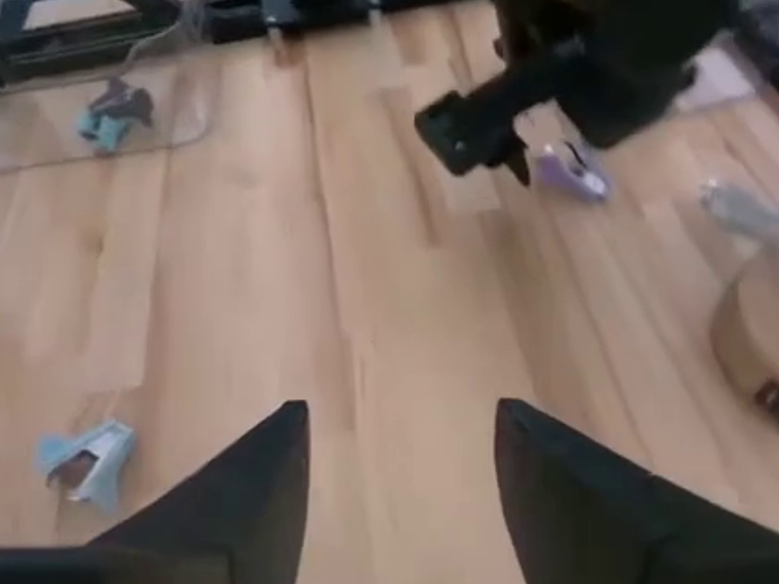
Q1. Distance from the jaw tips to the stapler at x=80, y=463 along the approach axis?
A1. 21.3 centimetres.

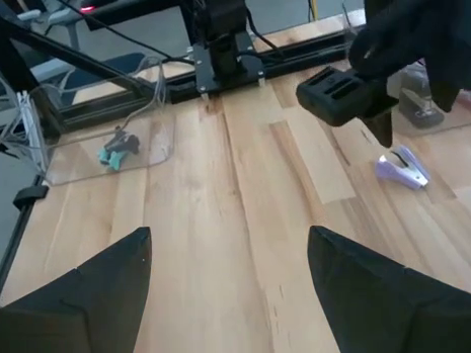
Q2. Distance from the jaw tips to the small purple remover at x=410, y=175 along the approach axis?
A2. 26.2 centimetres.

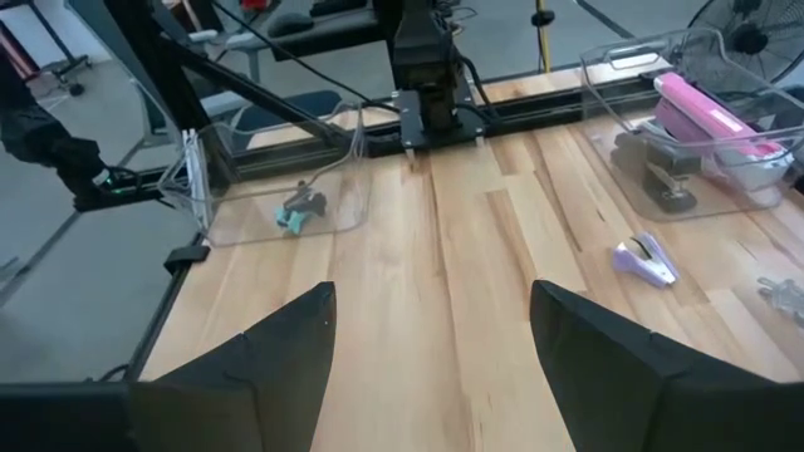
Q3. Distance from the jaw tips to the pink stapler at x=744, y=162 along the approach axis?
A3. 30.0 centimetres.

